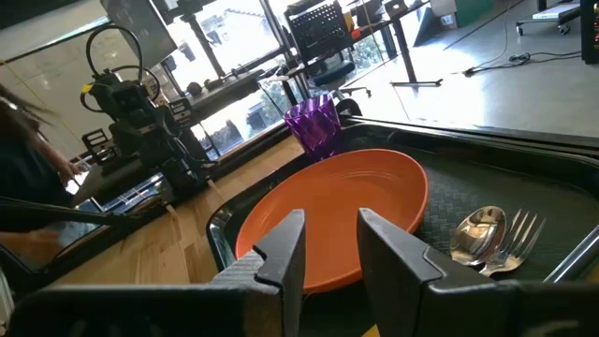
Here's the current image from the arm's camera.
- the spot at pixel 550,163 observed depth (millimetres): 306
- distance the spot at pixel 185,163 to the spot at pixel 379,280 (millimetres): 702
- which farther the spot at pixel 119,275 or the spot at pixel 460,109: spot at pixel 460,109
